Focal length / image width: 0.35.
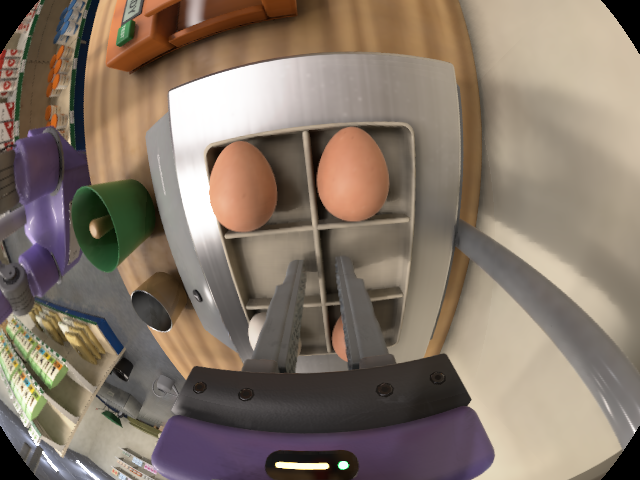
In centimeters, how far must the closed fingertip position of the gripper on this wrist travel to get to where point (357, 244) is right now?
3.3

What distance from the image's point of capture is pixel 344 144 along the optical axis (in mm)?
108

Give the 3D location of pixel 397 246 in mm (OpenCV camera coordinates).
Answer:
(61, 5, 169)

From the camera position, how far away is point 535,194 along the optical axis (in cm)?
15.6

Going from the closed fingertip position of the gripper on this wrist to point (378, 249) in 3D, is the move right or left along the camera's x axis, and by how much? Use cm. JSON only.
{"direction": "right", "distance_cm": 4.5}

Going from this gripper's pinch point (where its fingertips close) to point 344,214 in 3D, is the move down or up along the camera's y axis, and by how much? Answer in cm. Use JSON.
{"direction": "up", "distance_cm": 3.5}

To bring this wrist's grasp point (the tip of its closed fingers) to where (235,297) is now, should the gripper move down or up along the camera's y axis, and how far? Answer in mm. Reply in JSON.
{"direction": "down", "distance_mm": 32}

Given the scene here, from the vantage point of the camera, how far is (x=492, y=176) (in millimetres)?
228

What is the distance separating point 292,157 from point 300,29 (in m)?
0.20

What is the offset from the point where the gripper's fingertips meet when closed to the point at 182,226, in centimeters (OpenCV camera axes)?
(-13.9, -3.5, 2.8)

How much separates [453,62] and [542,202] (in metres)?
0.20

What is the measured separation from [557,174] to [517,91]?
0.345 feet

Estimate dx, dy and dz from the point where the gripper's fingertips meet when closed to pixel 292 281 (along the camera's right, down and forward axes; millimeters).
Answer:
(-17, 4, -36)

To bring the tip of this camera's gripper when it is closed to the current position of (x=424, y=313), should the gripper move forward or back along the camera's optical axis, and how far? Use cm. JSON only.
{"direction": "forward", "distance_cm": 3.6}

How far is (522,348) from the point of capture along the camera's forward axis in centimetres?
16.9

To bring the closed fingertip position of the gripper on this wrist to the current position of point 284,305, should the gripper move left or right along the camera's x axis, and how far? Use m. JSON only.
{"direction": "left", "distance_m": 0.018}

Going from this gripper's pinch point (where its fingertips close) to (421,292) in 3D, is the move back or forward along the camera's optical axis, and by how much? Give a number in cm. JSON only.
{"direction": "forward", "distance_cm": 2.5}

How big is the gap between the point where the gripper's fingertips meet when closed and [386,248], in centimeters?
5.4

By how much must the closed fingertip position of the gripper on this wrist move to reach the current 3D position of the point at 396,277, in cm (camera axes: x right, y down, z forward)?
(6.5, 1.1, 1.3)

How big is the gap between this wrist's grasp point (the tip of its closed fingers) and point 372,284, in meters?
0.05
